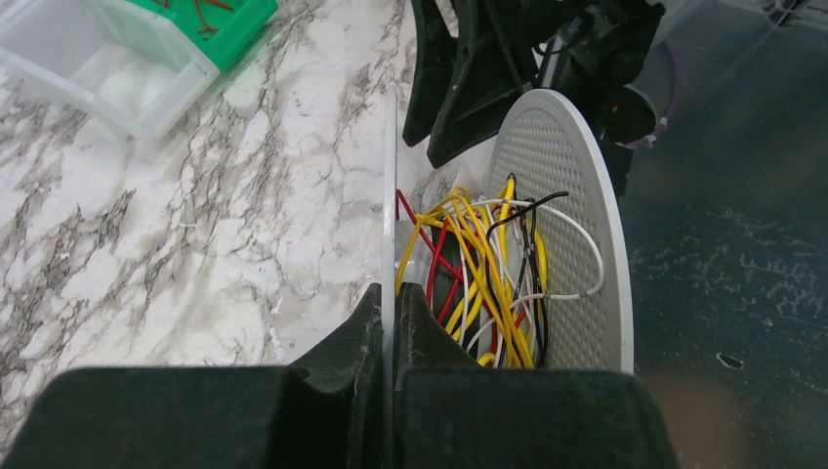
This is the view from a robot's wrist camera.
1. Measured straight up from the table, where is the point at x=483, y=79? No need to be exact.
About 19 cm
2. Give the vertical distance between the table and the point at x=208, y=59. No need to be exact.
About 4 cm
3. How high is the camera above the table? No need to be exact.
About 42 cm
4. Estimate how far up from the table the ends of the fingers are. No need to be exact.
About 27 cm
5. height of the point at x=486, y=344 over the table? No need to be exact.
About 25 cm
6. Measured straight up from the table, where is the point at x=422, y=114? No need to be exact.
About 13 cm
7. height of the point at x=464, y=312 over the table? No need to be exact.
About 26 cm
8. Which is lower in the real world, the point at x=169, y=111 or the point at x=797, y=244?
The point at x=797, y=244
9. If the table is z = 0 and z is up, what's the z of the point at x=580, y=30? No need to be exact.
About 12 cm
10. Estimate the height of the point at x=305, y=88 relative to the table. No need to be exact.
About 0 cm
